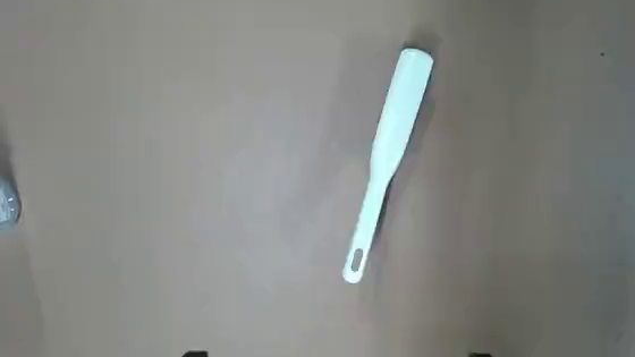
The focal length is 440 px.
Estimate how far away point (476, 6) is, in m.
0.515
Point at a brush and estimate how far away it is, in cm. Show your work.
Pixel: (391, 133)
Opposite edges: (347, 281), (421, 47)
Span in the image = √((421 − 347)² + (281 − 47)²) = 245 px
True span ≈ 27.7 cm
Depth = focal length × true span / span in the image = 440 × 27.7 / 245 = 49.7 cm
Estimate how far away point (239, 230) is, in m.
0.594
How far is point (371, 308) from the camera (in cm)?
62.3
